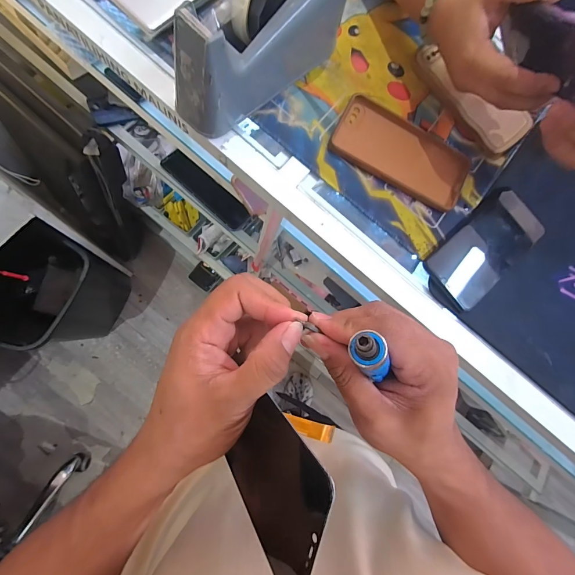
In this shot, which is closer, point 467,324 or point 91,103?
point 467,324

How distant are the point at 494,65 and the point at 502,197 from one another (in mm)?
150

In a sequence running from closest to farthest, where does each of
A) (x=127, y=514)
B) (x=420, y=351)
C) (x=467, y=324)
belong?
(x=420, y=351) → (x=127, y=514) → (x=467, y=324)

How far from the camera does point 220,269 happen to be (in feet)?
3.49

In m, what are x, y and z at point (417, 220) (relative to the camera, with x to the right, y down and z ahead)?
(0.146, -0.075, 0.373)

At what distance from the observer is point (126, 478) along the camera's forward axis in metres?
0.21

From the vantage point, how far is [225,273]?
3.533 ft

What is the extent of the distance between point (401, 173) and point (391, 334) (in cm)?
25.0

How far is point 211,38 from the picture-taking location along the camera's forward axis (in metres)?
0.25

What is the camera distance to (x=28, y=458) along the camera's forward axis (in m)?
1.16

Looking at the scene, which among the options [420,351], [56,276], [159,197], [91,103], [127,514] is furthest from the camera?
[56,276]

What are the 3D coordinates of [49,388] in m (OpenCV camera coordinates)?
(-0.868, 0.370, 1.211)

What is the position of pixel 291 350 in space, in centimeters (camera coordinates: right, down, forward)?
(0.2, 3.8, 20.3)

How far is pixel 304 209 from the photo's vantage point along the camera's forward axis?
355 mm

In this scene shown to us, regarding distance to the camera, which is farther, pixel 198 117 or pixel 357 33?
pixel 357 33

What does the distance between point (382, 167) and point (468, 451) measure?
0.29 meters

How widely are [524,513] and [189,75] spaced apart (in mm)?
467

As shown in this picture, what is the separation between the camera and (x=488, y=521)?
0.26 metres

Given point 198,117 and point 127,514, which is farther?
point 198,117

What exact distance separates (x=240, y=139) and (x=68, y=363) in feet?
4.13

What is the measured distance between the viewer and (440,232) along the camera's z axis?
374 mm

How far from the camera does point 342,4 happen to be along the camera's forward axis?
1.107ft

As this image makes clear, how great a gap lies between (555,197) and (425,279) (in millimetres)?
210
